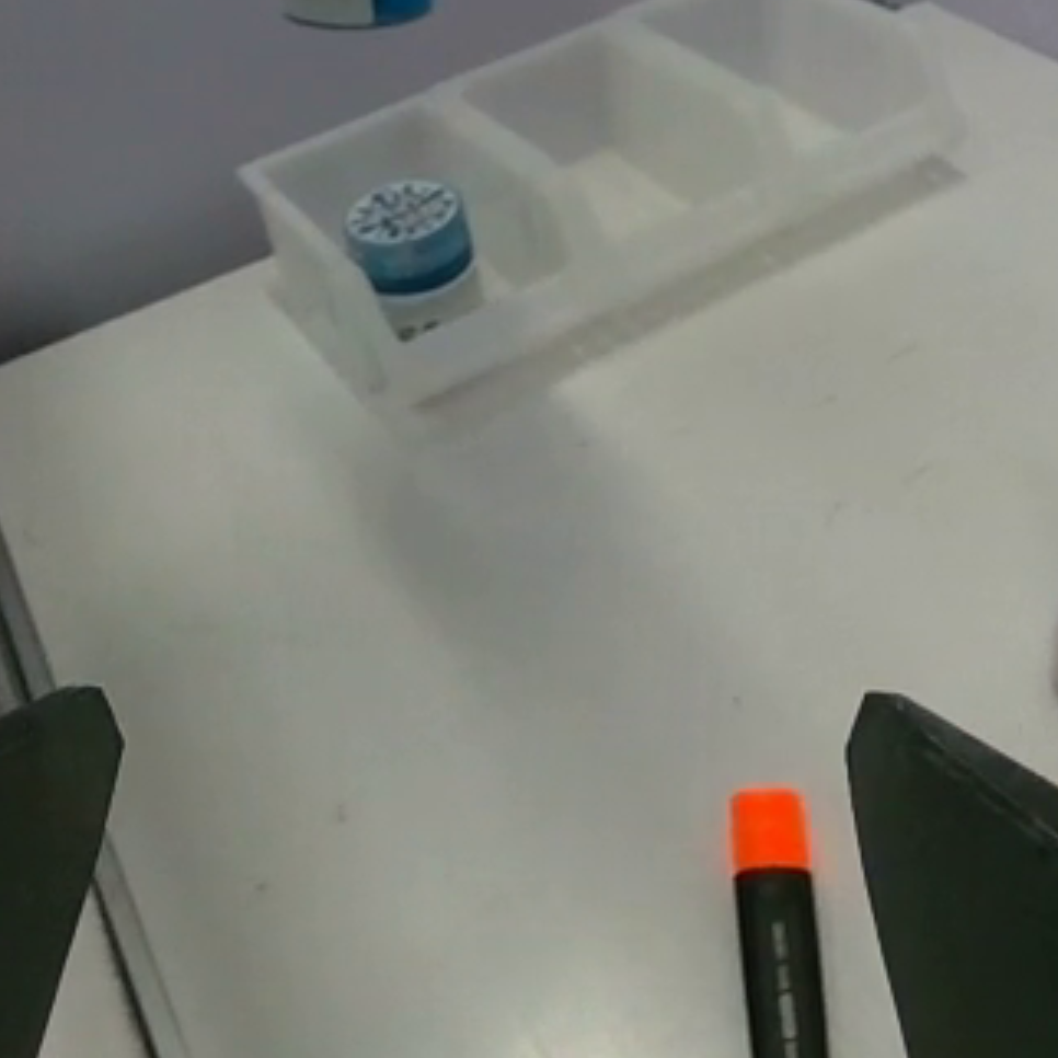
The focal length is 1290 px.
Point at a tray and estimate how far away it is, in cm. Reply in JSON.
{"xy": [760, 221], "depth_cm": 68.3}
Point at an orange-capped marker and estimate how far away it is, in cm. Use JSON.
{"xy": [777, 934], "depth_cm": 42.4}
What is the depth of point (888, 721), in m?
0.135
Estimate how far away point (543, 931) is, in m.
0.453
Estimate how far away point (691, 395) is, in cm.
64.0
